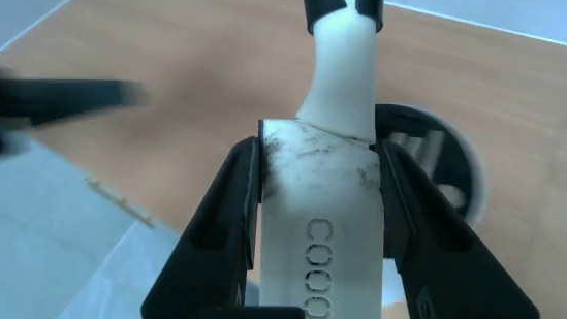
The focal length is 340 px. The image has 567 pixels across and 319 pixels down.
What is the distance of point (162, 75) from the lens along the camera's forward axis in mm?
731

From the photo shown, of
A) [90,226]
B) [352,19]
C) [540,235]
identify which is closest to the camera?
[352,19]

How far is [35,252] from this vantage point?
1089 mm

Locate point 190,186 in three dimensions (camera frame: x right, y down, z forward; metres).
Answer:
(-0.153, 0.044, 0.561)

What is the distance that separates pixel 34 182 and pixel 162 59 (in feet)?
1.913

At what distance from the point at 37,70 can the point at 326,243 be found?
963 millimetres

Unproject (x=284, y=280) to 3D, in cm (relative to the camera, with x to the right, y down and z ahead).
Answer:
(0.0, 4.2, 11.9)

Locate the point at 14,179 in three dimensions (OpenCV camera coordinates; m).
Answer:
(-0.739, 0.054, 0.947)

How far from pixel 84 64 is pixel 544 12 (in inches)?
37.63

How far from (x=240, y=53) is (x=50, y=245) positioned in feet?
3.030

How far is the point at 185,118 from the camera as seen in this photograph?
64.9 centimetres

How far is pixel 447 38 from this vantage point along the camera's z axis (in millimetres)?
665

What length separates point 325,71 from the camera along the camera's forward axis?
0.400 ft

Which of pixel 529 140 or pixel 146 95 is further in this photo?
pixel 146 95

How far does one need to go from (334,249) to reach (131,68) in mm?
774

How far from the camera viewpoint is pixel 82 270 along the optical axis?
50.17 inches

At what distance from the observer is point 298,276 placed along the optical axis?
0.119 m

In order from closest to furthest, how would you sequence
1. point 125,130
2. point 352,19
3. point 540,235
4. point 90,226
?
point 352,19 → point 540,235 → point 125,130 → point 90,226

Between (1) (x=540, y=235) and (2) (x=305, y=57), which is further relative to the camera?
(2) (x=305, y=57)

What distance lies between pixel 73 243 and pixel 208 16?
35.96 inches

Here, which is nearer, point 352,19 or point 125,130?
point 352,19

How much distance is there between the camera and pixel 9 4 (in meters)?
0.793

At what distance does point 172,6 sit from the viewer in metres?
0.882
